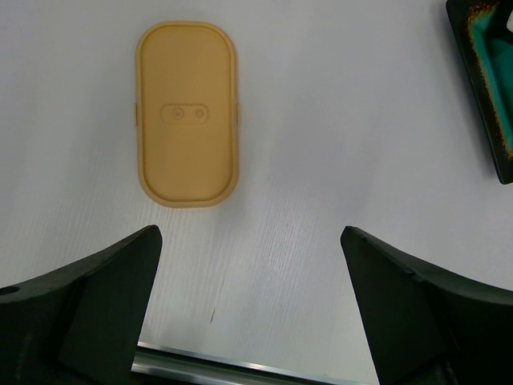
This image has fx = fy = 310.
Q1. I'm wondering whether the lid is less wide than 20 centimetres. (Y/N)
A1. Y

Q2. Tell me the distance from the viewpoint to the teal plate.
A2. 33 centimetres

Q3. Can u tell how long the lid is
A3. 19 centimetres

